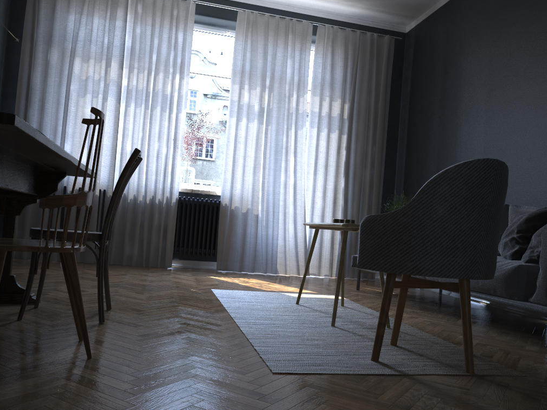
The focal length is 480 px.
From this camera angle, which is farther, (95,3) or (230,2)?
(230,2)

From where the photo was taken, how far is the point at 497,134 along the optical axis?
4.02m

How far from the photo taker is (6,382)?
1337 millimetres

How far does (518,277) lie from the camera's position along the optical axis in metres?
2.41

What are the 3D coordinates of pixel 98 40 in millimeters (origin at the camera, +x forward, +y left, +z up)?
(4811, 1741, 1633)

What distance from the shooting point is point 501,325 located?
9.80 ft

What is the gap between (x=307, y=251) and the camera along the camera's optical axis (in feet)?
17.1

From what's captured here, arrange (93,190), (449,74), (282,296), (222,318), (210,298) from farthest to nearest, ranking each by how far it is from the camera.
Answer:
(449,74), (282,296), (210,298), (222,318), (93,190)

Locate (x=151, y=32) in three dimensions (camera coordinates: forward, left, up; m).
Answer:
(4.93, 1.25, 1.76)

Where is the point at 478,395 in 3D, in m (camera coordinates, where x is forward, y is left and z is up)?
(1.56, -0.67, -0.62)

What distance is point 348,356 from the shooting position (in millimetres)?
1901

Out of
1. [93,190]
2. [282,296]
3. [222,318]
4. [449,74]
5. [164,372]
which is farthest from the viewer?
[449,74]

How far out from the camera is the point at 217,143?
5.44 m

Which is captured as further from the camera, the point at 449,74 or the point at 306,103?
the point at 306,103

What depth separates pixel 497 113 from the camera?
159 inches

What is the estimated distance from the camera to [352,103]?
17.6ft

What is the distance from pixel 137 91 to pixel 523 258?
12.5ft

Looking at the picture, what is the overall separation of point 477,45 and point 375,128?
1415mm

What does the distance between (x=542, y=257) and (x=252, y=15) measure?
13.1 ft

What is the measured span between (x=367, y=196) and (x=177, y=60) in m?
2.50

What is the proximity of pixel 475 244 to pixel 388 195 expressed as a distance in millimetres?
3926

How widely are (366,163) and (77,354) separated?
425cm
